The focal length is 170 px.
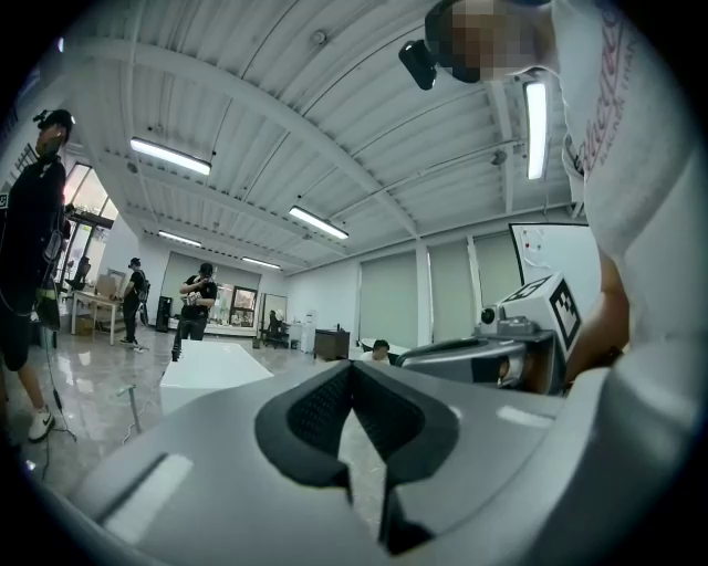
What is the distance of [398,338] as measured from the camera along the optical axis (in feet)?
10.473

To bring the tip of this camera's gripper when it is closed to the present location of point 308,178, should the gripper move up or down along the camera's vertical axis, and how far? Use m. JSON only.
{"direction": "up", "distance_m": 1.492}

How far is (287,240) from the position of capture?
3.826 meters

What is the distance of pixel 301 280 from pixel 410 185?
4481 mm

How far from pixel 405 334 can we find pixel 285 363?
257.1cm

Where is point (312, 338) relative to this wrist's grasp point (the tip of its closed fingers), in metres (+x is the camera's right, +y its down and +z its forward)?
(-1.162, 1.539, 4.488)

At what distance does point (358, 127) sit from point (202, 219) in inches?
143.40

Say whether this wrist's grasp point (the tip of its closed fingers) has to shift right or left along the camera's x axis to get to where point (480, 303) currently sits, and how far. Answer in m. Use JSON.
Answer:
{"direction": "right", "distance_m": 2.007}

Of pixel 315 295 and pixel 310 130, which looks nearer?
pixel 310 130

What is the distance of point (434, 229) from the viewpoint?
274.4 centimetres

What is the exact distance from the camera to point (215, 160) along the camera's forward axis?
1535mm

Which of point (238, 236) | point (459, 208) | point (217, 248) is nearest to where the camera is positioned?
point (459, 208)

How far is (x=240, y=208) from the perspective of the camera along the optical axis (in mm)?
2367

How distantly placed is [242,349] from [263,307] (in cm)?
384.4

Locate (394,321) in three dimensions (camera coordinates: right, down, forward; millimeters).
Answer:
(854, 774, 3328)

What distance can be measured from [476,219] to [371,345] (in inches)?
107.14

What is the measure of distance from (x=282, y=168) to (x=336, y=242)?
85.94 inches

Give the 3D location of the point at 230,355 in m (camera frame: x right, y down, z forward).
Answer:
(-1.189, 0.703, 1.345)

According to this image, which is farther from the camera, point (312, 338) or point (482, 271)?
point (312, 338)

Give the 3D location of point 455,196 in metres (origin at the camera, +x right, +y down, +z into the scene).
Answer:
(1.513, -1.294, 2.080)

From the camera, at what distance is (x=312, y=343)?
457.0 centimetres

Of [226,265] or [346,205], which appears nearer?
[346,205]

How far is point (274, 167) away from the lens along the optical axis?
5.918 ft

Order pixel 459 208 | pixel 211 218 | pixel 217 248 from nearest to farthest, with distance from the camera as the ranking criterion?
pixel 459 208
pixel 211 218
pixel 217 248

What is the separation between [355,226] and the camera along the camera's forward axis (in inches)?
124.14

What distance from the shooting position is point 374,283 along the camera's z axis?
382.4 centimetres

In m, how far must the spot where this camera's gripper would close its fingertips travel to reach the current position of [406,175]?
2.392
